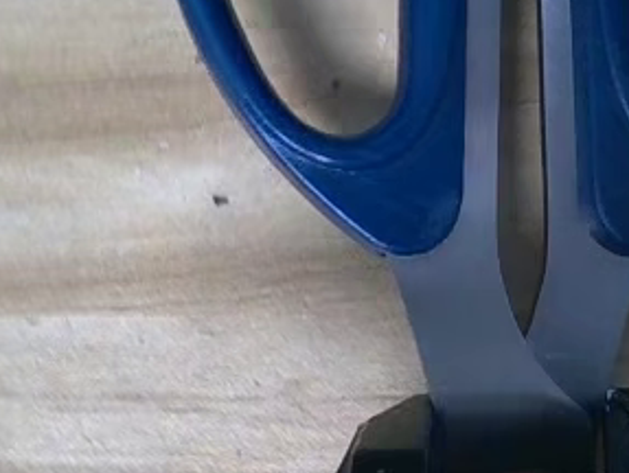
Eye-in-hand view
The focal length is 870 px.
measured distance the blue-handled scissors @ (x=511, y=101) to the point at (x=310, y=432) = 2 inches
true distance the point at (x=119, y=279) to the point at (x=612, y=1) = 3 inches
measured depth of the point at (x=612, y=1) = 4 inches
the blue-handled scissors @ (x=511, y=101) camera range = 4 inches
